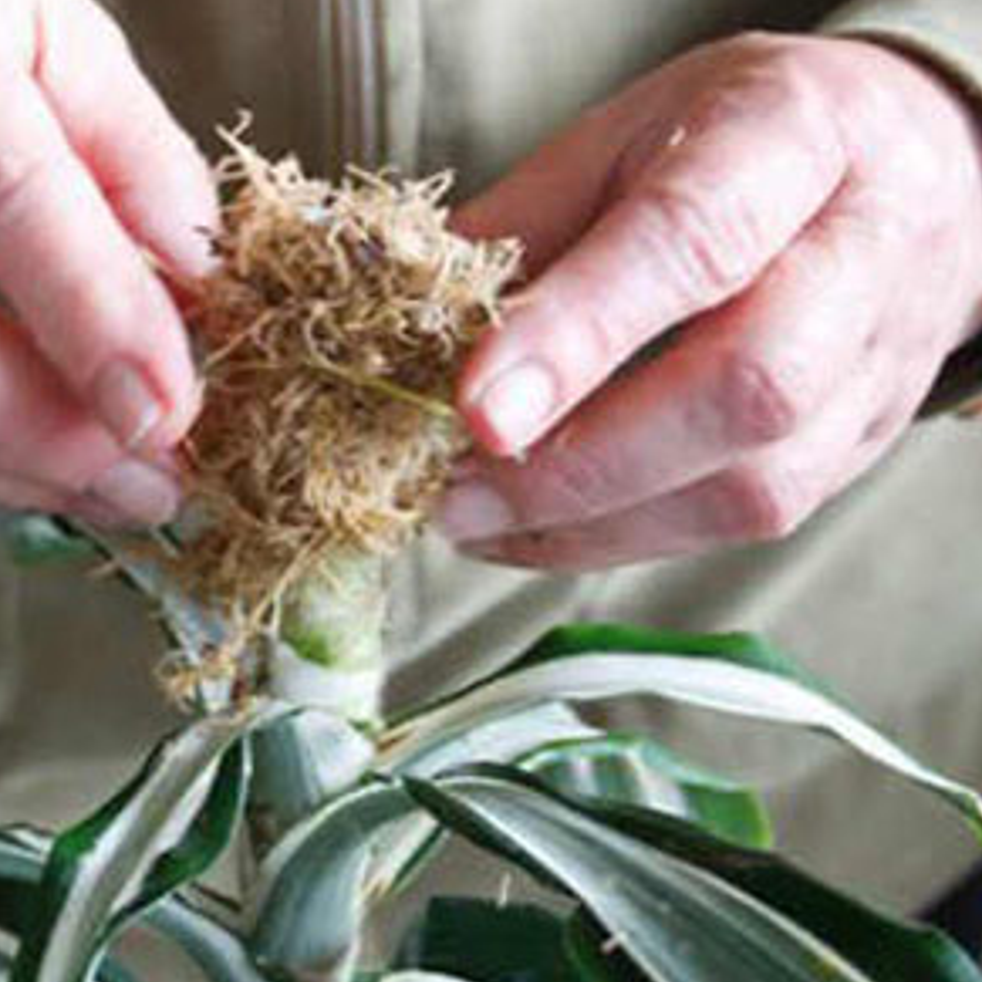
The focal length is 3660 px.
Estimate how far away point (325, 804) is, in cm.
59.4
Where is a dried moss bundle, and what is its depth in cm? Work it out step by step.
Location: (325, 376)
Opposite edges: (258, 632), (376, 177)
Size in pixels = √((376 − 258)² + (632 − 177)²) = 470 px
Actual size ≈ 7.7 cm
Depth = focal length × actual size / size in pixels = 3660 × 7.7 / 470 = 60.0 cm
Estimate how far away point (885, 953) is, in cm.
54.0
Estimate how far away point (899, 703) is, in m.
0.829
